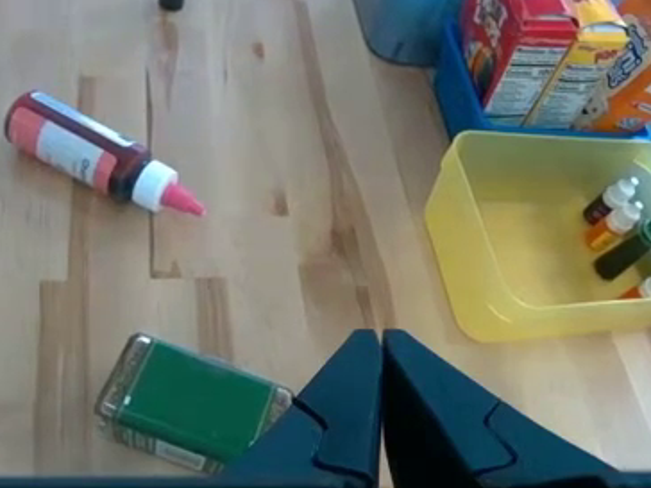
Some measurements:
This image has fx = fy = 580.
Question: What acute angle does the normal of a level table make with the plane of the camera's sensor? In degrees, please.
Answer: 55°.

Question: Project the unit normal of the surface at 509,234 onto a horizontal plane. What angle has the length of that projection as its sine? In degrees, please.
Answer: 0°.

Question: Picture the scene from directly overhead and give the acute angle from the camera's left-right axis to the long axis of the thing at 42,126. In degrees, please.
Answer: 22°.

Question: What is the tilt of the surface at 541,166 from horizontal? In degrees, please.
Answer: 84°.

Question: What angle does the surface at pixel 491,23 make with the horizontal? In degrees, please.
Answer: 84°.

